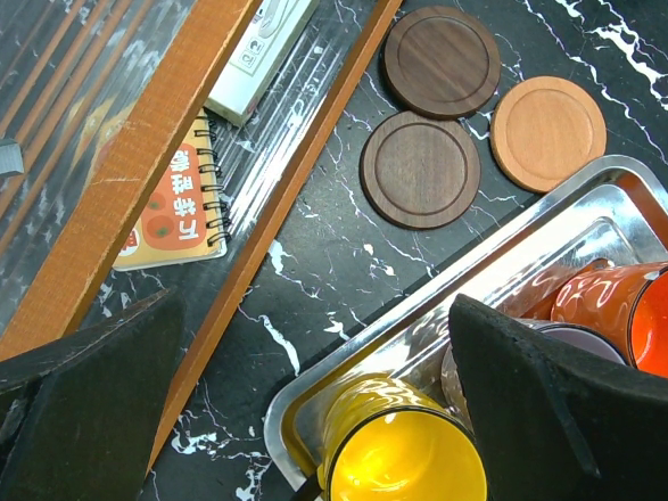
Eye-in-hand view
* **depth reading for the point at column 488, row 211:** 34 centimeters
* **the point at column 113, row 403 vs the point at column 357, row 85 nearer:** the point at column 113, row 403
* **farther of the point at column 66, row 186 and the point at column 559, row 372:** the point at column 66, row 186
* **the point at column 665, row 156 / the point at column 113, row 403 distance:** 42 centimeters
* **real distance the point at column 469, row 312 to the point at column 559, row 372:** 5 centimeters
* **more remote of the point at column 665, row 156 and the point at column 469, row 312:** the point at column 665, row 156
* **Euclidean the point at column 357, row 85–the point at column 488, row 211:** 14 centimeters
